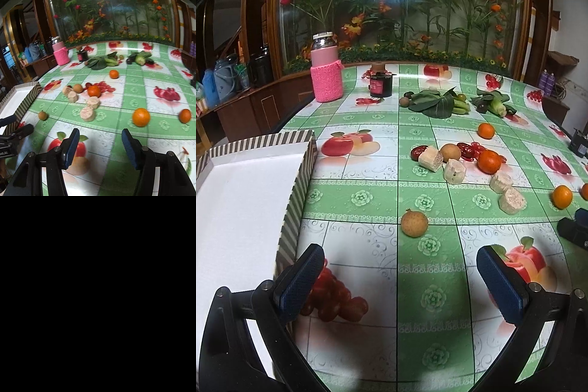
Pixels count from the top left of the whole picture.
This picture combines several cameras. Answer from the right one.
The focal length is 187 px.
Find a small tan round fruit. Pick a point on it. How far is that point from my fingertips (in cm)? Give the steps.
Where the fingertips would meet: at (399, 245), depth ≈ 13.1 cm
Small tan round fruit: at (414, 223), depth ≈ 15.5 cm
Forward = object depth − fingertip depth = 15.5 − 13.1 = 2.4 cm
Right of the fingertips ≈ 1.2 cm
Down from the fingertips ≈ -1.2 cm
Straight-line distance = √(forward² + right² + down²) = √(2.4² + 1.2² + (-1.2)²) = 2.9 cm
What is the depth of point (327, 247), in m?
0.15
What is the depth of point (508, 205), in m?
0.18
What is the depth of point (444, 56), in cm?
99.4
